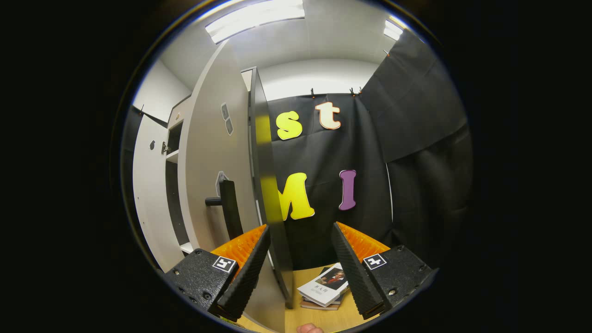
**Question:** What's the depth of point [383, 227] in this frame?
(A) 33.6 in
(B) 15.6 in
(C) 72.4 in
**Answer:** A

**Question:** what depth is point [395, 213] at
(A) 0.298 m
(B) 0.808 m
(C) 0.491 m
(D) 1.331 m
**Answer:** B

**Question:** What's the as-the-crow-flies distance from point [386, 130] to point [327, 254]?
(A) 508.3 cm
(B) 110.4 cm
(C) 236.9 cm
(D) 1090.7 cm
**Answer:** B

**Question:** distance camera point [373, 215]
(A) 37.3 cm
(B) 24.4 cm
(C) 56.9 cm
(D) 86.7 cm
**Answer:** D

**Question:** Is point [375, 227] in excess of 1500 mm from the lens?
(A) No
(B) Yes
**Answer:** A

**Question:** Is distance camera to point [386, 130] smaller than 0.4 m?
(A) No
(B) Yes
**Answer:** A

